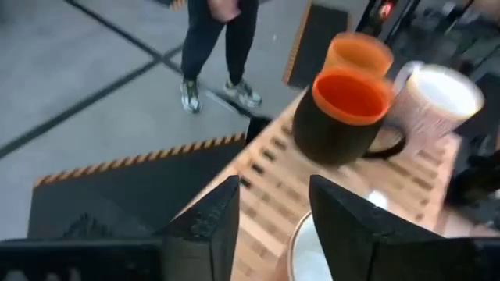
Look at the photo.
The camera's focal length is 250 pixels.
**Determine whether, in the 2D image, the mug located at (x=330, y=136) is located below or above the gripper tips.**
Above

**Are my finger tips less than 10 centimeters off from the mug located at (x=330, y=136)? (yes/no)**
No

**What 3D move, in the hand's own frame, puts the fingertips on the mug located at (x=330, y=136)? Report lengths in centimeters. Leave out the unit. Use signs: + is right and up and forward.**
[7.9, -3.7, 17.8]

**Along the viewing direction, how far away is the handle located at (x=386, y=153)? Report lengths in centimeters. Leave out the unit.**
33.6

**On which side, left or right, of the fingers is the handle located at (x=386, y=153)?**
right

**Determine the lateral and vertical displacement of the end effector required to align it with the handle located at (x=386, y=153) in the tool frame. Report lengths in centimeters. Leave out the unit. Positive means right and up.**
[16.8, -7.2]

